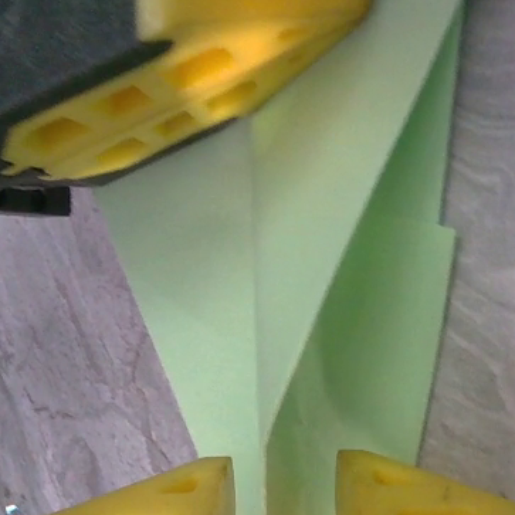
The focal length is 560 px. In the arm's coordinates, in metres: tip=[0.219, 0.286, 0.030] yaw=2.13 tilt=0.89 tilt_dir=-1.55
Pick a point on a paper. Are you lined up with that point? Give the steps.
Paper: at (231, 233)
Where the gripper would land if lowered vertically: (340, 458)
Error right in the image ~ -0.027 m
Error up in the image ~ 0.043 m
Image right, in the arm's axes = (cos(yaw), sin(yaw)) = (cos(2.13), sin(2.13)) = (-0.531, 0.848)
Image up, in the arm's axes = (-sin(yaw), cos(yaw)) = (-0.848, -0.531)
Move = error right * image right + error up * image up = -0.027 * (-0.531, 0.848) + 0.043 * (-0.848, -0.531) = (-0.022, -0.046) m
Target = tip + move = (0.219, 0.286) + (-0.022, -0.046) = (0.197, 0.240) m
Length of the move = sqrt((-0.022)**2 + (-0.046)**2) = 0.051 m
Lined up (within 0.02 m)? 0.051 >= 0.02, so no
